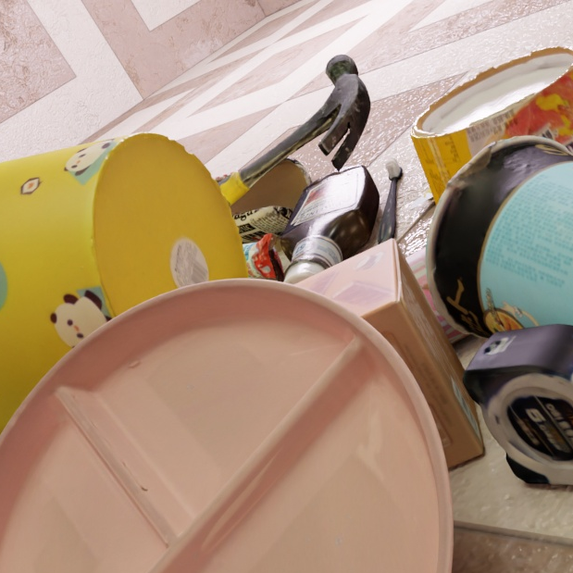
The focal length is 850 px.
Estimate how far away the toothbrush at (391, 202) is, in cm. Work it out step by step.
Edge pixels: (395, 159), (385, 241)
True span parallel to the image plane: about 7.3 cm
Span in pixels = sqrt((395 - 385)^2 + (241 - 159)^2) = 83 px
Distance from the camera = focal length * true span / span in pixels = 850 * 7.3 / 83 = 74.8 cm
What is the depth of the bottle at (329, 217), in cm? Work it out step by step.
Edge pixels: (280, 243), (379, 196)
True span parallel to the image plane: about 9.1 cm
Span in pixels = sqrt((379 - 280)^2 + (243 - 196)^2) = 110 px
Distance from the camera = focal length * true span / span in pixels = 850 * 9.1 / 110 = 70.3 cm
